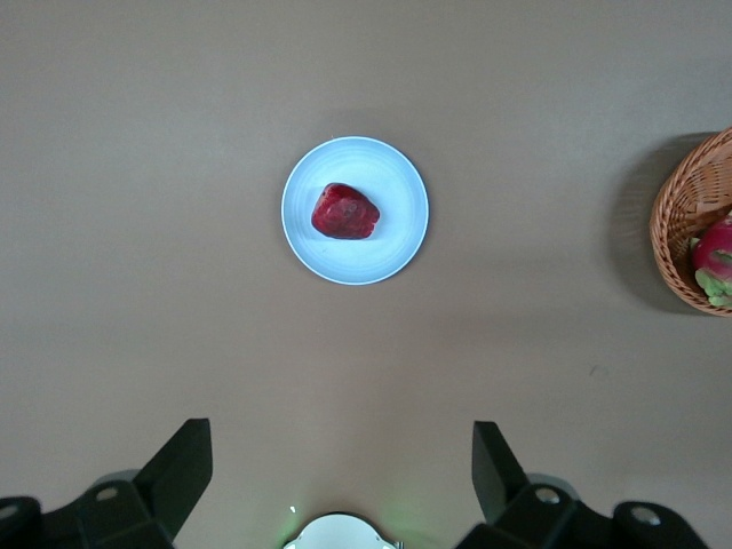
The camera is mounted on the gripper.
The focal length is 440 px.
I'd like the distance from the camera to the apple.
[A] 103 inches
[B] 48 inches
[C] 22 inches
[D] 224 inches
Answer: C
